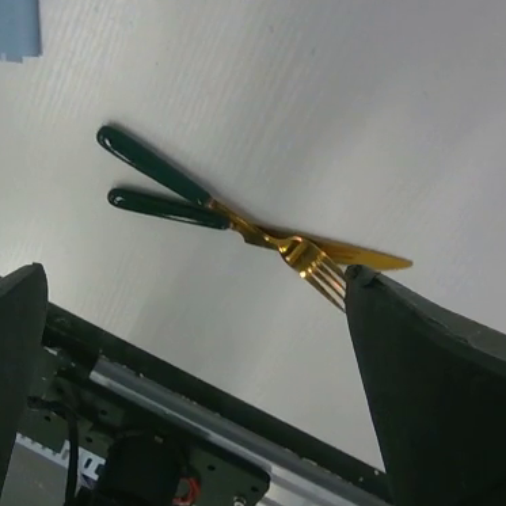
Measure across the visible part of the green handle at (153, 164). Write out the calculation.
Real size: about 8.1 cm
Opposite edges: (99, 130), (208, 200)
Size in pixels = sqrt((208 - 99)^2 + (200 - 130)^2) = 130 px
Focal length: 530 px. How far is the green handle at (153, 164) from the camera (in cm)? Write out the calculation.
Distance from the camera = focal length * real size / size in pixels = 530 * 8.1 / 130 = 33.0 cm
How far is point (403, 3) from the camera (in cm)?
26.6
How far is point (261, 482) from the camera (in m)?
0.433
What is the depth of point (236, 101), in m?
0.307
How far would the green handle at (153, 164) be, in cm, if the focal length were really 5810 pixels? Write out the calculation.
Distance from the camera = focal length * real size / size in pixels = 5810 * 8.1 / 130 = 362.0 cm
